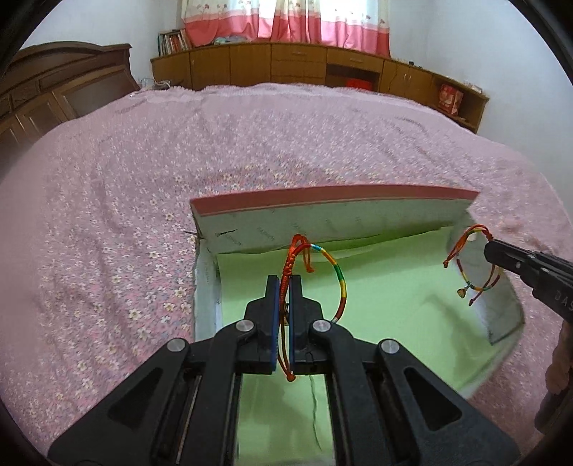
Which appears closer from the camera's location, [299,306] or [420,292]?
[299,306]

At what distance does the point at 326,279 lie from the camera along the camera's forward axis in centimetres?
18.8

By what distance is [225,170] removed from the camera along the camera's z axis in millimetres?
295

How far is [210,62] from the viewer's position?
1.47m

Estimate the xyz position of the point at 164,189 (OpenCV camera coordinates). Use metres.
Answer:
(-0.163, -0.055, 0.267)

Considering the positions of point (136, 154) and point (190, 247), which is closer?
point (190, 247)

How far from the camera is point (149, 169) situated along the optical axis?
0.30 m

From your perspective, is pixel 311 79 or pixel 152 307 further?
pixel 311 79

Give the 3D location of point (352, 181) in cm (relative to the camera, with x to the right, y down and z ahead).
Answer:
(9.5, -6.6, 28.9)

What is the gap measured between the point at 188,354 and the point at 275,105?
1.805 ft

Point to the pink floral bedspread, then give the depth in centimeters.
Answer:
[107, 186], 26.9 centimeters

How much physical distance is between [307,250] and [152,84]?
1.97m

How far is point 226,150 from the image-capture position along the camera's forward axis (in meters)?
0.33

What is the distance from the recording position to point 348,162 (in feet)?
1.04

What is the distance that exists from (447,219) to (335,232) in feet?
0.46

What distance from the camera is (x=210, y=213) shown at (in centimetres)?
13.9

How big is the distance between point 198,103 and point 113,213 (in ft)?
1.71

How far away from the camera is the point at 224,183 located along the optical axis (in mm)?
278
